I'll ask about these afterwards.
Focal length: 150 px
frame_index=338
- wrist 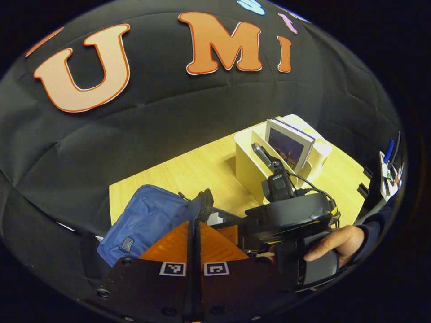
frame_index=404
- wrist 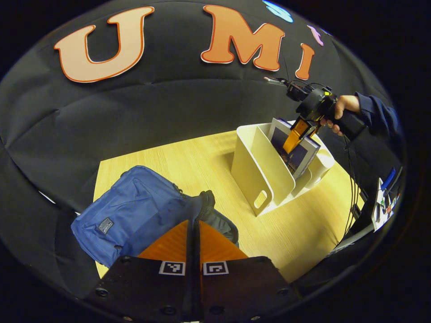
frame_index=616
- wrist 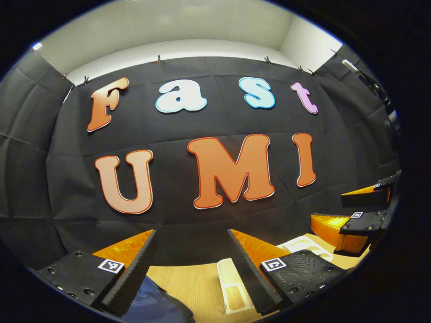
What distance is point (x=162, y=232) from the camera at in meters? 0.560 m
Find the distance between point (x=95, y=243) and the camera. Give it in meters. 0.444 m
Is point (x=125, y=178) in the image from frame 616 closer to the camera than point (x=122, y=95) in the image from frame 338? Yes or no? No
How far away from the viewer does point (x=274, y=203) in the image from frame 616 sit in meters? 0.649 m
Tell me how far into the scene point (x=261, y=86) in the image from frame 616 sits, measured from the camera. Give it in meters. 0.683 m
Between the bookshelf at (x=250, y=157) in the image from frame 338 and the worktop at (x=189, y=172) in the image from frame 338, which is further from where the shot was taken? The worktop
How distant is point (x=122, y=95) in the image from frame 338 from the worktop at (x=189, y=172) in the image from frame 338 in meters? 0.426 m
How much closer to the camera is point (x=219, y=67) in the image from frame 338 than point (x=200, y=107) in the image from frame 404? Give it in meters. 0.104 m
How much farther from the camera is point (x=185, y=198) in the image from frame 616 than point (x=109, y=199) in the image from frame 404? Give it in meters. 0.300 m
